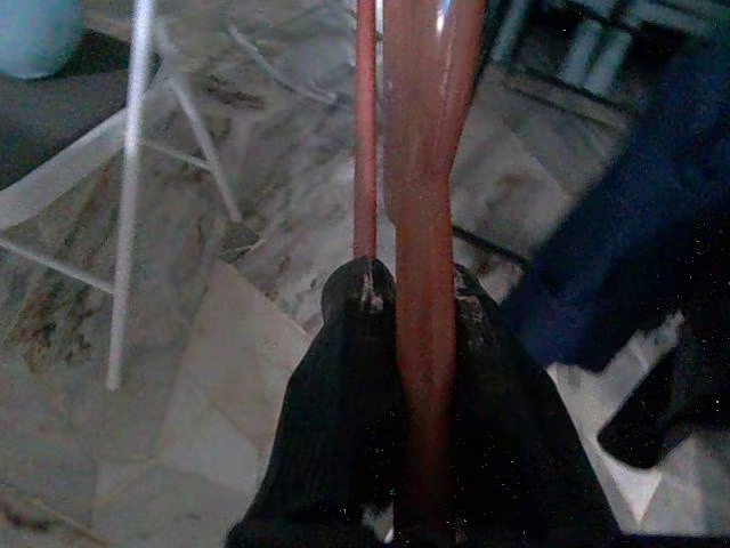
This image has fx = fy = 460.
[request] Which is nearer to the camera, would you say: pixel (186, 316) or pixel (216, 190)?
[reply] pixel (186, 316)
[request] Quick one: depth of pixel (9, 114), in centimeters? No need to be exact. Spell it out.
[reply] fifty-two centimetres
[request] Which is nearer to the camera, would you say: pixel (423, 54) or pixel (291, 140)?
[reply] pixel (423, 54)
[request] Is pixel (222, 418) further back in the scene than pixel (471, 259)?
[reply] no
